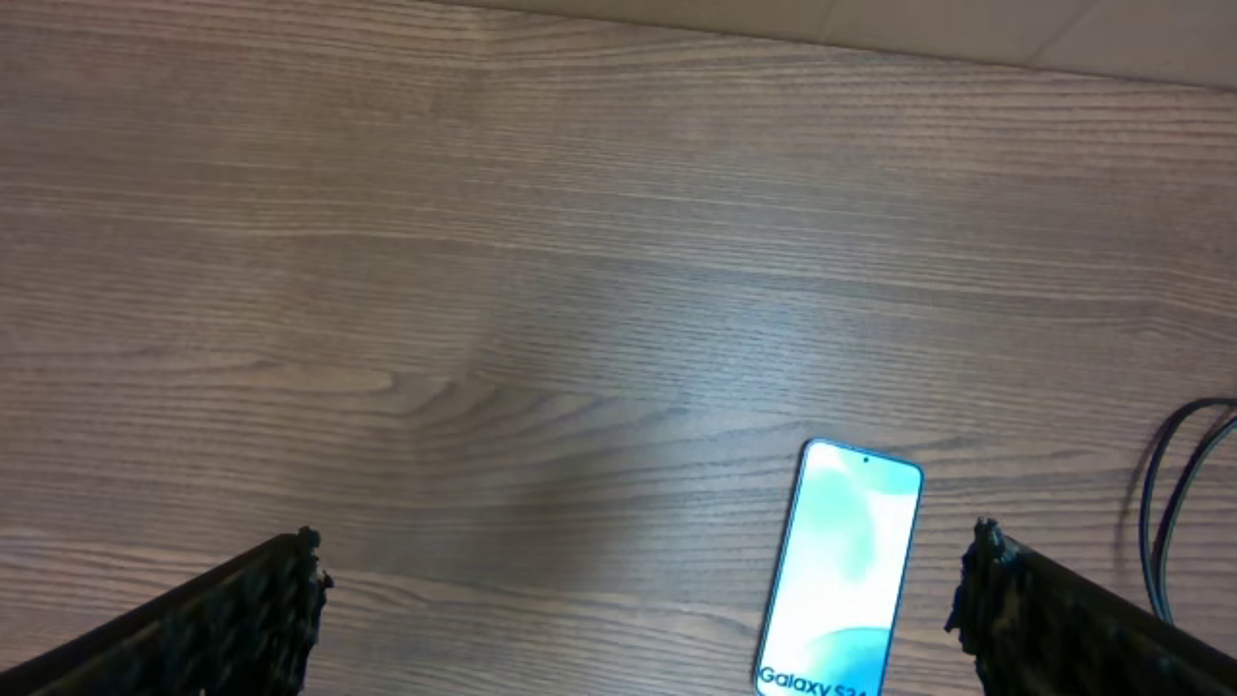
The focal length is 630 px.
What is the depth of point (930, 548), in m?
0.39
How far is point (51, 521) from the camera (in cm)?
38.4
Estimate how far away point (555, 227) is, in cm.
40.9
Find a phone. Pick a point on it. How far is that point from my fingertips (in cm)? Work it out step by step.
Where the fingertips would meet: pixel (614, 571), depth ≈ 9.5 cm
Phone: pixel (826, 638), depth ≈ 37.5 cm
Forward = object depth − fingertip depth = 37.5 − 9.5 = 28.0 cm
Right of the fingertips ≈ 12.4 cm
Down from the fingertips ≈ 14.0 cm
Straight-line distance = √(forward² + right² + down²) = √(28.0² + 12.4² + 14.0²) = 33.7 cm
